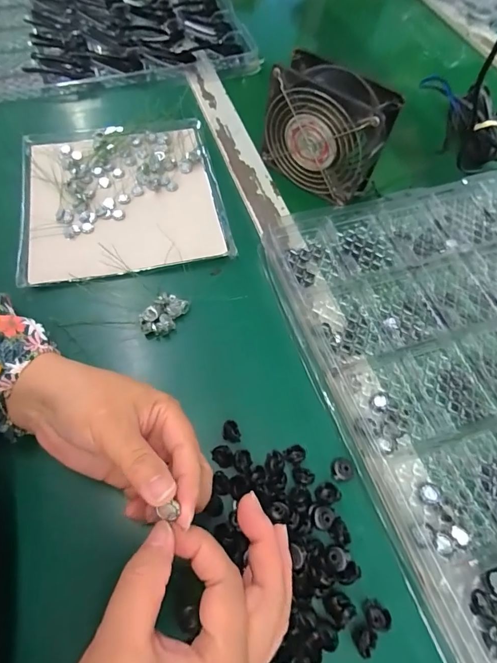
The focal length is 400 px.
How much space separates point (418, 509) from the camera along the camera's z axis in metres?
0.304

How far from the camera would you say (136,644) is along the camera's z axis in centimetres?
16.9

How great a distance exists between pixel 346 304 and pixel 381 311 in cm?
3.1

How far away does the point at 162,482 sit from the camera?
0.667 ft

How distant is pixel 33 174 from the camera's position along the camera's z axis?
1.303 ft

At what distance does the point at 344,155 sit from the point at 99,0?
0.518 metres

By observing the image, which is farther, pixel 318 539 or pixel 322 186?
pixel 322 186

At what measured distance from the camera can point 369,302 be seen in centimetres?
36.8

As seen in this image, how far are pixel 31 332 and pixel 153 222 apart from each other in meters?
0.177

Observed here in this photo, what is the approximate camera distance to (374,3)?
36.94 inches

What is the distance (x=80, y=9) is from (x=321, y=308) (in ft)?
1.947

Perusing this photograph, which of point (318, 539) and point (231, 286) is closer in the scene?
point (318, 539)

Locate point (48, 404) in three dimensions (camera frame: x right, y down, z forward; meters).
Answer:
(-0.119, 0.042, 0.229)

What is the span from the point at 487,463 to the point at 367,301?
0.148 meters

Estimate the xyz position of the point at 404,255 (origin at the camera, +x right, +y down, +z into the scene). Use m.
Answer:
(0.147, -0.076, 0.398)

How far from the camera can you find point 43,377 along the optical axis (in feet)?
0.782

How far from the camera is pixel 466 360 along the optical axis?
0.361m

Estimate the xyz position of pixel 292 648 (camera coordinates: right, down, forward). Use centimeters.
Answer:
(2.4, 18.9, 26.4)

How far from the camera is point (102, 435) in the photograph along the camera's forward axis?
0.213 m

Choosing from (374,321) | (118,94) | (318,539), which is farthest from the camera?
(118,94)

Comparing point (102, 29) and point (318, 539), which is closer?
point (318, 539)

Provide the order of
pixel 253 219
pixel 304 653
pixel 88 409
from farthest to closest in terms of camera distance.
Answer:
pixel 253 219 → pixel 304 653 → pixel 88 409

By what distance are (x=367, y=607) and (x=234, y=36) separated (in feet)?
2.176
